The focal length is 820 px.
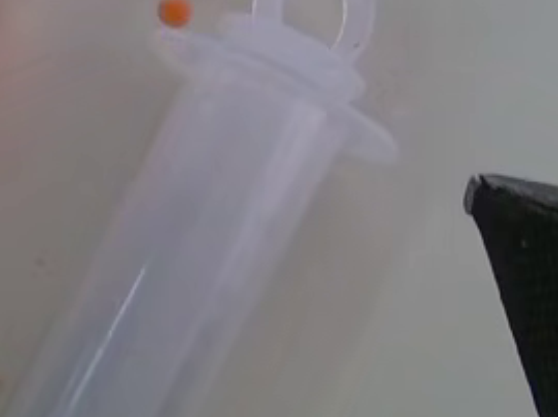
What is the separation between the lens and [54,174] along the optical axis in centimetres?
19.0

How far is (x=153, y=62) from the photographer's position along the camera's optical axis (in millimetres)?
197

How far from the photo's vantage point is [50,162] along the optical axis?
19.0cm

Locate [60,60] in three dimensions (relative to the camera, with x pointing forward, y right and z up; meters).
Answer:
(0.195, -0.053, 0.036)

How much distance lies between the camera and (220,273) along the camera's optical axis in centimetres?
19.1

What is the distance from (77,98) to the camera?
19.4cm

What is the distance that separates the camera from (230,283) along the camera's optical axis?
191mm

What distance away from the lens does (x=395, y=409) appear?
20.0 cm

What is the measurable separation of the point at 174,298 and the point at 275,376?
2.9 centimetres

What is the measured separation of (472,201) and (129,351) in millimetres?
103

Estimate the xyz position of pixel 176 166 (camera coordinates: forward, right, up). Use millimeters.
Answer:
(193, -24, 10)

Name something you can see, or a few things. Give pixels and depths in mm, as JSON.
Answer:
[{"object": "syringe", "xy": [170, 314], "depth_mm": 188}]

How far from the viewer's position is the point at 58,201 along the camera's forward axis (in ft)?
0.62

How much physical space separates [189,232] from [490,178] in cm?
9.8

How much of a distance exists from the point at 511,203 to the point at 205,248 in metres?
0.10
